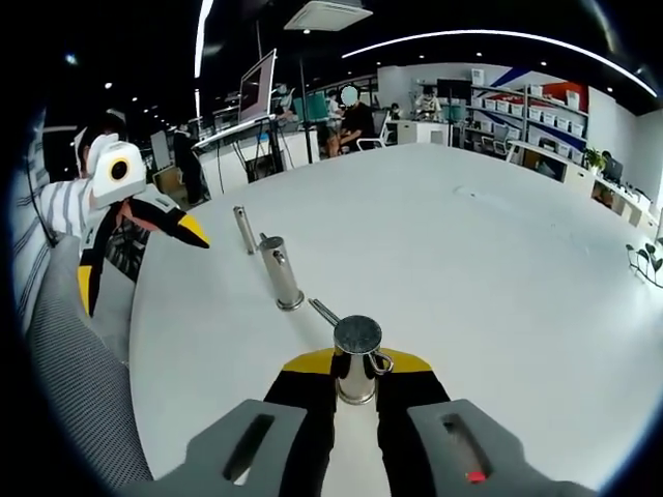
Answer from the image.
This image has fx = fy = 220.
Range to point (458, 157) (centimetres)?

65.3 centimetres

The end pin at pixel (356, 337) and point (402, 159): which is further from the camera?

point (402, 159)

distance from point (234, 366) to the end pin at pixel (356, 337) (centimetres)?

11.5 centimetres

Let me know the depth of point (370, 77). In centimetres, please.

443.7 centimetres

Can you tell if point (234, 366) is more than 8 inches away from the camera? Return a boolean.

false

